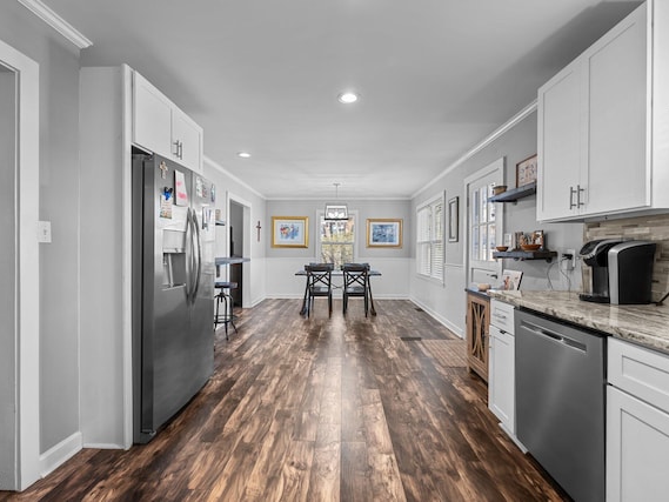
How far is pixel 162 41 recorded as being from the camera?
2.09 metres

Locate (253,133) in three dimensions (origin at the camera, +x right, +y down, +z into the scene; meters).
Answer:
(-0.86, -1.25, 3.74)

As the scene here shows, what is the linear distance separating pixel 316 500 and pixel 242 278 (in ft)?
18.2

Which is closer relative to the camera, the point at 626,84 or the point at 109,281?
the point at 626,84

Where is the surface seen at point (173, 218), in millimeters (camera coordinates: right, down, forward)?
(-1077, -221, 2355)

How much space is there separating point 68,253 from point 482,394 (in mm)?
3057

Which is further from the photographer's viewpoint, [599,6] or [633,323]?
[599,6]

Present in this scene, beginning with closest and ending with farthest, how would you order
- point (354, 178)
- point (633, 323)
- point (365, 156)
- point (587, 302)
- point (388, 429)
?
point (633, 323), point (587, 302), point (388, 429), point (365, 156), point (354, 178)

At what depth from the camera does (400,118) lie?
3.28m

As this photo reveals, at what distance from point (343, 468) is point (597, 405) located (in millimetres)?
1245

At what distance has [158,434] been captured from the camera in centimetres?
224

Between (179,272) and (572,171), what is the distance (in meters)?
2.55

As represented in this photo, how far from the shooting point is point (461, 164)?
4.82 m

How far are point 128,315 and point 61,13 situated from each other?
1.66 m

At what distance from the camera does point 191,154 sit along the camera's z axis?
2.85 m

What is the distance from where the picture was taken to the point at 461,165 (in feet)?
15.8

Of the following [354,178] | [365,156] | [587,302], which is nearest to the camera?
[587,302]

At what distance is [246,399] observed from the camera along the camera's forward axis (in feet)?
8.98

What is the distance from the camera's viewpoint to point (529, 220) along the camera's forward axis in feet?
10.2

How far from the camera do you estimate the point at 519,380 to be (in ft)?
6.58

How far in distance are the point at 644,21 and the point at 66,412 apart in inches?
137

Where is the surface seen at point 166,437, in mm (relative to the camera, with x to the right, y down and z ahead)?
(-1048, 1165, 2197)
